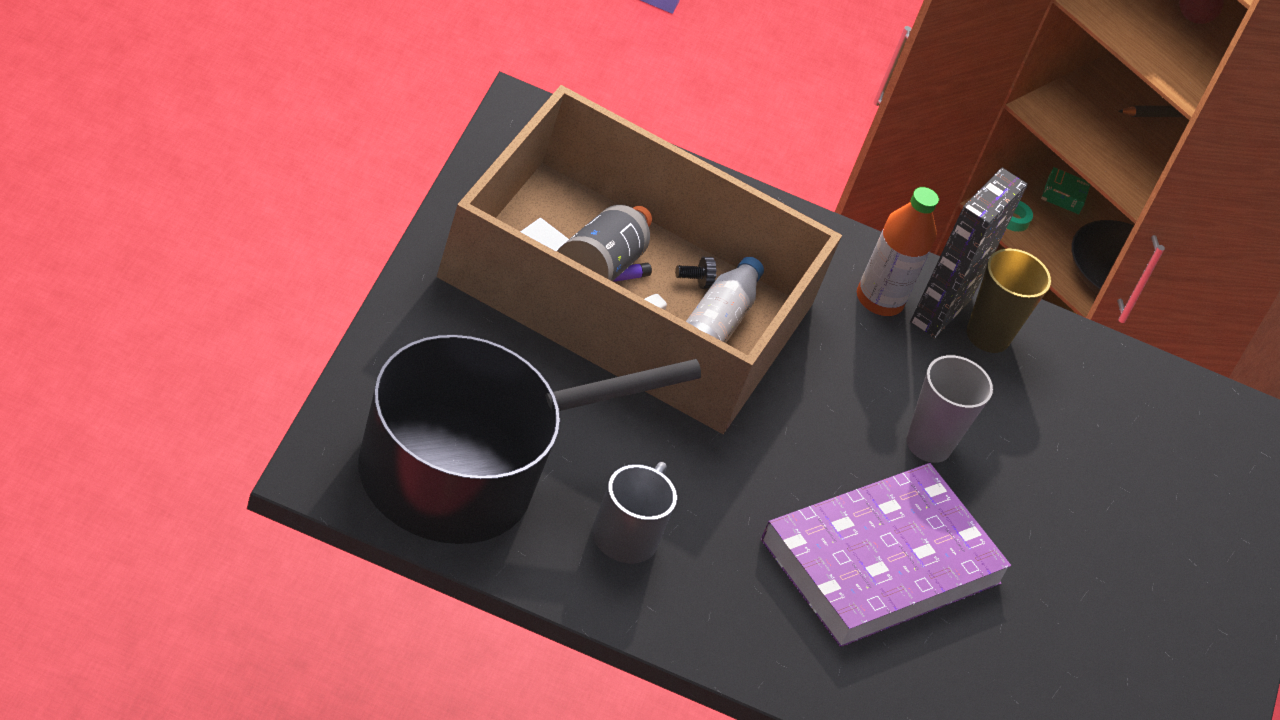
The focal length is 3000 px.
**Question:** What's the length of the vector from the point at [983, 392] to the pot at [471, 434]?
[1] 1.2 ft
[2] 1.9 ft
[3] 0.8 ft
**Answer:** 2

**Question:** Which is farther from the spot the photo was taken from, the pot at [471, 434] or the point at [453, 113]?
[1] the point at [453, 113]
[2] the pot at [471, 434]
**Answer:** 1

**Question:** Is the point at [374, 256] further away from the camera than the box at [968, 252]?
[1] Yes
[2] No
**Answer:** 1

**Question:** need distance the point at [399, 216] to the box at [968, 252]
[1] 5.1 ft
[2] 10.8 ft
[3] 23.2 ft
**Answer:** 1

